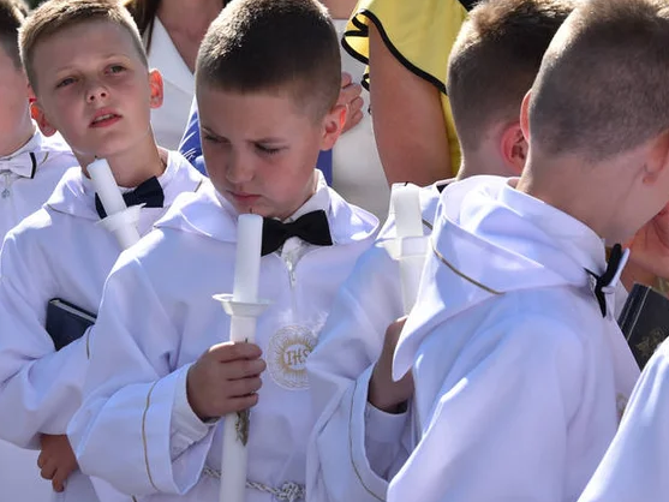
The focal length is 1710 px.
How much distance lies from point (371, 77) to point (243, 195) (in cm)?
47

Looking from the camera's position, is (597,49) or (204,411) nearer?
(597,49)

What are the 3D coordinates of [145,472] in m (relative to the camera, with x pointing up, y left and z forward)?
(-0.43, 0.36, 3.31)

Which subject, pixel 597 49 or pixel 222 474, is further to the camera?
pixel 222 474

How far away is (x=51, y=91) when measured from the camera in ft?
13.7

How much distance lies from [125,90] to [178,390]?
3.66 feet

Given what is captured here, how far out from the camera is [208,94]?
3.37 m

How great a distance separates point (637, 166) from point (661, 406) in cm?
46

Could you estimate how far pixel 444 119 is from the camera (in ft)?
12.0

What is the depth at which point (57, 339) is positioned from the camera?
4.05m

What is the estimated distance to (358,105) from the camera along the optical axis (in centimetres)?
396

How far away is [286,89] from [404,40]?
16.1 inches

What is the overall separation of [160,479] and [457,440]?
1.06m

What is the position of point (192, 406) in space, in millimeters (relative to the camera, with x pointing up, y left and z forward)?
(-295, 269, 3242)

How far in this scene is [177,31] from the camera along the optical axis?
522 centimetres

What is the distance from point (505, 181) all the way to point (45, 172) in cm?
254

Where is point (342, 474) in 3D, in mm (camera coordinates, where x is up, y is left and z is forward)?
(-382, -14, 2923)

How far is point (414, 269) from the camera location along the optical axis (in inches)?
118

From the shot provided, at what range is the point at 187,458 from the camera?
337 cm

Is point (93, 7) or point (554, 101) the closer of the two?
point (554, 101)

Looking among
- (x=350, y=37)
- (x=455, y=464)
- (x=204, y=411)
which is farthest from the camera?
(x=350, y=37)

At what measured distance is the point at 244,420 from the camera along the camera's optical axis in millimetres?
3245

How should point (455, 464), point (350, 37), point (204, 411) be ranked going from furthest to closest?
point (350, 37)
point (204, 411)
point (455, 464)
